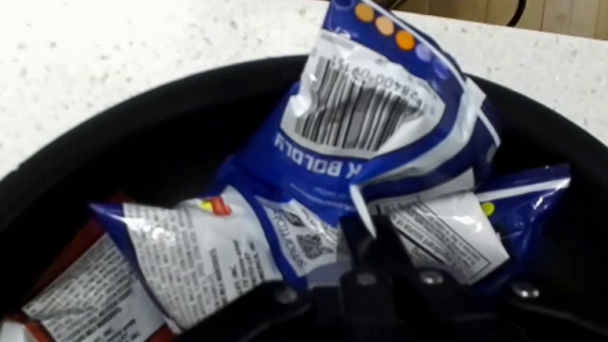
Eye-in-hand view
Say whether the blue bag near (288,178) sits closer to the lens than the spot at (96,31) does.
Yep
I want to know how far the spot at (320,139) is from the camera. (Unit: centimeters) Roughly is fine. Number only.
16
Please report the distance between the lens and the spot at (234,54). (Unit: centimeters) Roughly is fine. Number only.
21
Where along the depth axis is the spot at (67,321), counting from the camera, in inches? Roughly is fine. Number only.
7
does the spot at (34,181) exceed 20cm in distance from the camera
Nope
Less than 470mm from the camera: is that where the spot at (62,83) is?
Yep
